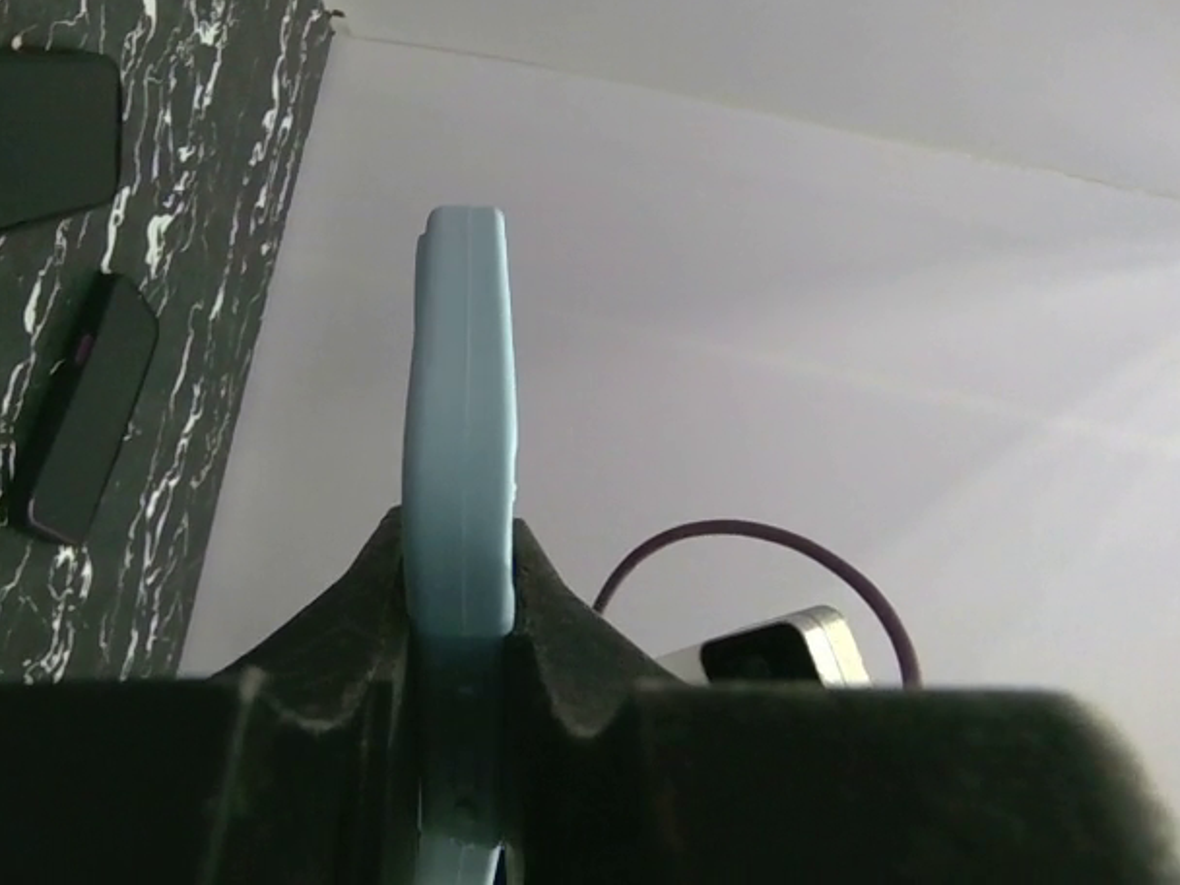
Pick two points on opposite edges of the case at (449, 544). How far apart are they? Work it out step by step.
True span ≈ 1.3 cm
Edges: (401, 544), (512, 546)
Span in the image = sqrt((512 - 401)^2 + (546 - 544)^2) = 111 px
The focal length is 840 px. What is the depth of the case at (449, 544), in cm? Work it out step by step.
Distance = focal length * true span / span in the image = 840 * 1.3 / 111 = 9.8 cm
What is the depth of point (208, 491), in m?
0.723
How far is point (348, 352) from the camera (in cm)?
80.2
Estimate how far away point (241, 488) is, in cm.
78.5
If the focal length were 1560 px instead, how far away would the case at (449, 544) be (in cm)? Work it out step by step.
Distance = focal length * true span / span in the image = 1560 * 1.3 / 111 = 18.3 cm
